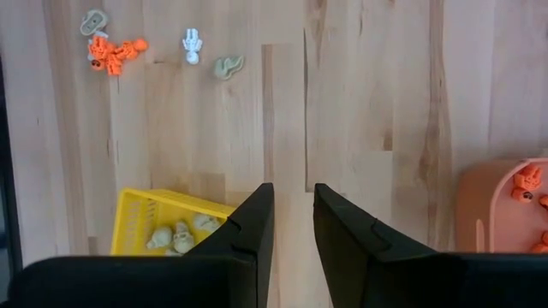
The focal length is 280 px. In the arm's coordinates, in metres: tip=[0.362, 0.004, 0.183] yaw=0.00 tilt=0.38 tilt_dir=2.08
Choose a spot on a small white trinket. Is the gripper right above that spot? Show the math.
Small white trinket: at (191, 42)
Going straight down, the gripper lands at: (316, 164)
Offset right in the picture ≈ -0.128 m
Offset up in the picture ≈ 0.127 m
Picture right, in the arm's axes = (cos(yaw), sin(yaw)) = (cos(0.00), sin(0.00)) = (1.000, 0.000)
Picture up, in the arm's axes = (-sin(yaw), cos(yaw)) = (0.000, 1.000)
Move = offset right × picture right + offset up × picture up = -0.128 × (1.000, 0.000) + 0.127 × (0.000, 1.000) = (-0.128, 0.127) m
Target = tip + move = (0.362, 0.004) + (-0.128, 0.127) = (0.234, 0.131) m
Length of the move = √((-0.128)² + 0.127²) = 0.180 m
Lined up (within 0.02 m)? 0.180 ≥ 0.02, so no
